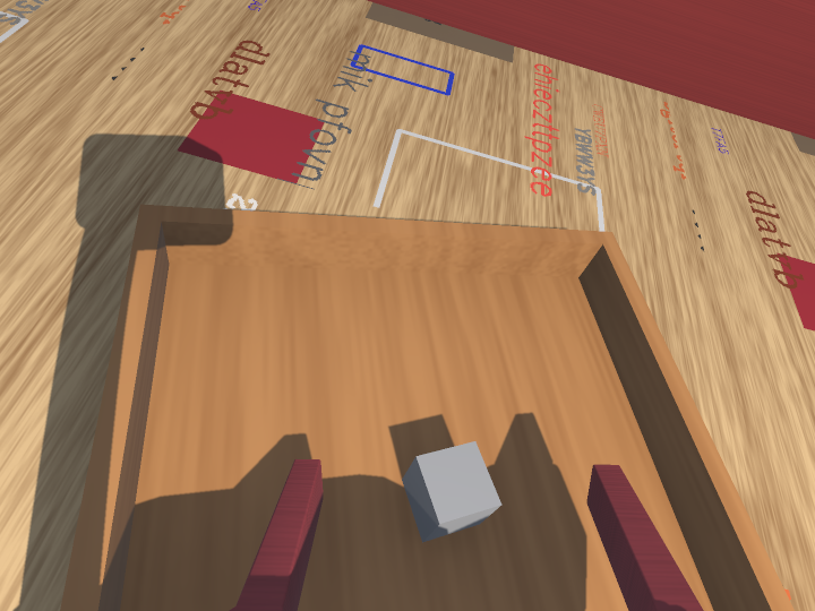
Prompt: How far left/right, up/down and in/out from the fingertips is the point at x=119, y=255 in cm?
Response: Left 10.8 centimetres / up 4.0 centimetres / forward 6.0 centimetres

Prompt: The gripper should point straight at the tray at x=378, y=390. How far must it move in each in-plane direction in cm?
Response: Left 2.2 centimetres / up 0.5 centimetres

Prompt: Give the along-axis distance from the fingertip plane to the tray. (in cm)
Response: 3.4 centimetres

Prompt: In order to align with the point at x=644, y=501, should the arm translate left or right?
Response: Right

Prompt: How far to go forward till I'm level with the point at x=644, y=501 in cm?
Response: 2.1 centimetres

